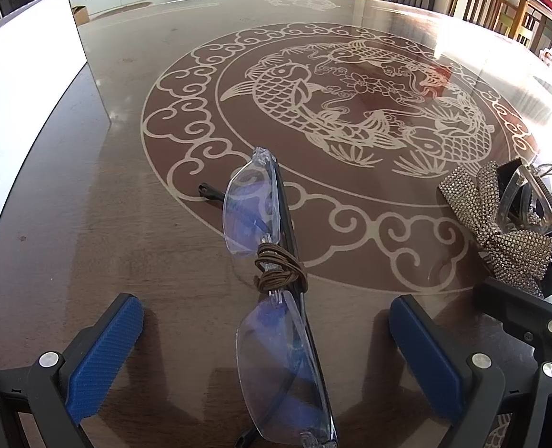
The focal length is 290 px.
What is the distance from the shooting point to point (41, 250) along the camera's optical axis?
125mm

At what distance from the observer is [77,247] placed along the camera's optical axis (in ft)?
0.418

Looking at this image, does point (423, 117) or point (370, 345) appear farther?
point (423, 117)

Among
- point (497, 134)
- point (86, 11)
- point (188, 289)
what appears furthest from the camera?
point (86, 11)

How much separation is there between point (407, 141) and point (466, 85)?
157mm

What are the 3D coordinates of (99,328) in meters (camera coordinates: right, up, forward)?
(-0.057, -0.035, 0.079)

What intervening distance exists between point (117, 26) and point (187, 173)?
0.376 metres

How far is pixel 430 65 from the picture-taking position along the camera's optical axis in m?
0.250

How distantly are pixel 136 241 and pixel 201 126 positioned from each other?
0.086 m

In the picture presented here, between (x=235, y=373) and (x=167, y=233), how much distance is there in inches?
2.83

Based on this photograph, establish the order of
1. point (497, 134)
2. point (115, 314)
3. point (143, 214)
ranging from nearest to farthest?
point (115, 314), point (143, 214), point (497, 134)

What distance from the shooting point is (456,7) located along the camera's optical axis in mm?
1620

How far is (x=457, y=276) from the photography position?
123 millimetres

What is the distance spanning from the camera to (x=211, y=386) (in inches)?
3.86

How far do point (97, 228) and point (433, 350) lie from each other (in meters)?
0.157

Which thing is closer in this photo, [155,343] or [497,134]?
[155,343]

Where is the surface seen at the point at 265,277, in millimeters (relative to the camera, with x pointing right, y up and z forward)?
(-3, -18, 95)

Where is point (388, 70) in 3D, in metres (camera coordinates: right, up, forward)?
(0.106, 0.141, 0.231)

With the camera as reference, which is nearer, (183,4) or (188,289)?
(188,289)

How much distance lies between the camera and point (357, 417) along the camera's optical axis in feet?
0.301

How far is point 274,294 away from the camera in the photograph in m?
0.093

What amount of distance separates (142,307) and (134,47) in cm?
29.9

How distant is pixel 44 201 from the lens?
0.143 m
